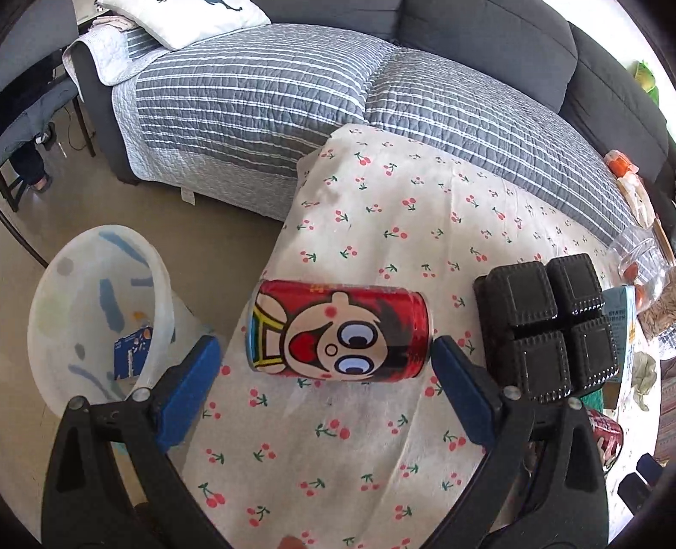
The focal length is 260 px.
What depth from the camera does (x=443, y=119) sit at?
279 millimetres

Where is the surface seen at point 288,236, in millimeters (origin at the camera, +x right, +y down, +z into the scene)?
(-38, -30, 202)

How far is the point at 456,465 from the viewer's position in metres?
0.122

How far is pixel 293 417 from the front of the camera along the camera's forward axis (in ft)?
0.436

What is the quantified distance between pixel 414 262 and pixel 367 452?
13.6 cm

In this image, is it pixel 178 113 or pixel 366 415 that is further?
pixel 178 113

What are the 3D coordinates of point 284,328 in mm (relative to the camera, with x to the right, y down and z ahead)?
(-23, 23, 112)

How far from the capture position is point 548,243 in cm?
23.4

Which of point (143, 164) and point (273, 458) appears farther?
point (143, 164)

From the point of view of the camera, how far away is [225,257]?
517mm

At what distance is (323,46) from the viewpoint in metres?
0.331

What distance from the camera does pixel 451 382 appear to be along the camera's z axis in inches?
3.60

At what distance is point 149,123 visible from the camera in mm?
353

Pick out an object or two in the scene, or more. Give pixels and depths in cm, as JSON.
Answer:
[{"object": "cherry-print bench", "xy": [391, 211], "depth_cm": 22.1}, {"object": "white bin", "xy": [101, 314], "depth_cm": 23.0}, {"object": "red cartoon can", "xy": [338, 333], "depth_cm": 11.2}, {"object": "black tray", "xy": [545, 331], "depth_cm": 13.2}]

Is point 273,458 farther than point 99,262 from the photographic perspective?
No

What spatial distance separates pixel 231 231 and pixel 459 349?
0.550 metres

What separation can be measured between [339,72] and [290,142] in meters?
0.126

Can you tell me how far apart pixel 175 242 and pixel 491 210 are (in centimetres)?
61.3
